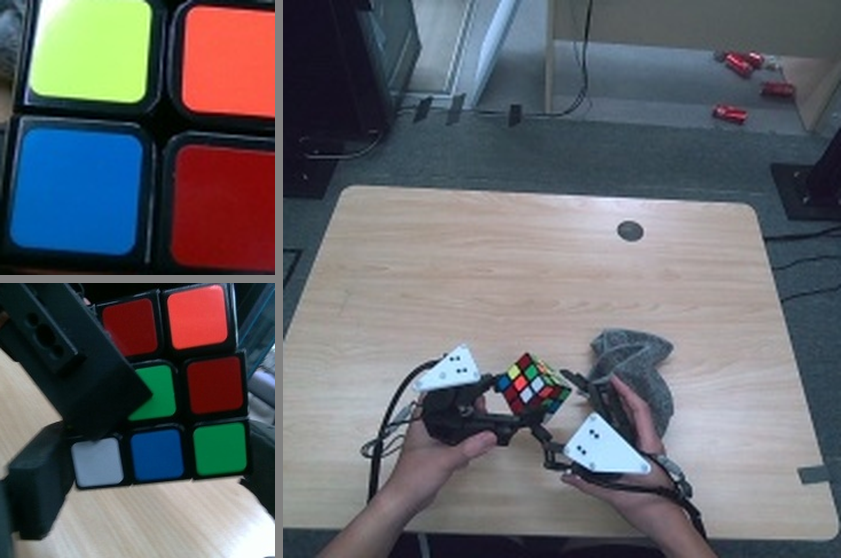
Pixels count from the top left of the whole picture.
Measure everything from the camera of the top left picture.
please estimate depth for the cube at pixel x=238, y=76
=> 8.1 centimeters.
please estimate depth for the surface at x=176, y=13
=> 8.3 centimeters.
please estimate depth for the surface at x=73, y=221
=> 7.7 centimeters.
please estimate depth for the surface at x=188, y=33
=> 8.2 centimeters.
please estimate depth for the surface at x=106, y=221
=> 7.7 centimeters.
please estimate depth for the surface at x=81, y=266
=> 7.6 centimeters.
